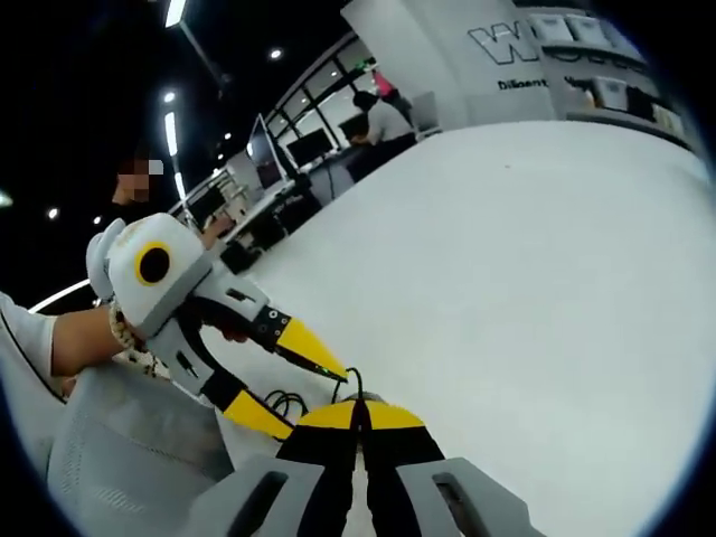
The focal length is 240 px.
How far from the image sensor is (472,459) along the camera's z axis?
97mm

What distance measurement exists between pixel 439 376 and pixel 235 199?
4.666 m

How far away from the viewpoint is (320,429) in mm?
74

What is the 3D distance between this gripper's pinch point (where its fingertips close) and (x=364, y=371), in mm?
60

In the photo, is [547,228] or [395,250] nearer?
[547,228]

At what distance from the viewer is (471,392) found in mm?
130

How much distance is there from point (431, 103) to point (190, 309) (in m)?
2.284

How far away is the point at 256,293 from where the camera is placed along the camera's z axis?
15.1 cm

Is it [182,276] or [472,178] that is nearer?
[182,276]

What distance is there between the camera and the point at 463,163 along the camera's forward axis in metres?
0.445

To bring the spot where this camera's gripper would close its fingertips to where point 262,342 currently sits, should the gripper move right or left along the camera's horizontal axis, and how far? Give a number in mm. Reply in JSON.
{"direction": "left", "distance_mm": 67}

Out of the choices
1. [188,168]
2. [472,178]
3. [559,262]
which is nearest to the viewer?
[559,262]

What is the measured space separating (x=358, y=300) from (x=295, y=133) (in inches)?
189.79

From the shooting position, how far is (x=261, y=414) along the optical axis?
0.112 m

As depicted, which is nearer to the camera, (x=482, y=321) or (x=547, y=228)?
(x=482, y=321)

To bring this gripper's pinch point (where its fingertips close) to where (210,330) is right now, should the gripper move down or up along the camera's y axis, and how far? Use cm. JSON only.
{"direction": "down", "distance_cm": 3.5}

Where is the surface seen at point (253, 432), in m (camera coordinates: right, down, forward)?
(-0.105, 0.144, 0.180)

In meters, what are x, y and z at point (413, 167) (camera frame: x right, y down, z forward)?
(0.145, -0.324, 0.588)

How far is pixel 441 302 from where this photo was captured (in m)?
0.200

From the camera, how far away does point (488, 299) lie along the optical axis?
0.581 feet

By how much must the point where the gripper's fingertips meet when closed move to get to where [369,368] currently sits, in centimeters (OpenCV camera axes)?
(0.3, 0.7, 6.0)

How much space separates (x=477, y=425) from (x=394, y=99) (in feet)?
8.370

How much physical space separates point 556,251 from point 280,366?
0.309m

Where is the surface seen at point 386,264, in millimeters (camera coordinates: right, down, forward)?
(31, -24, 287)

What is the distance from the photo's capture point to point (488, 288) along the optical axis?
18.5 centimetres

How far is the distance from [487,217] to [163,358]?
0.353 metres

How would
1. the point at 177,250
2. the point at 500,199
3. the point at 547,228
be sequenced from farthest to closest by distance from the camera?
the point at 500,199 > the point at 547,228 > the point at 177,250
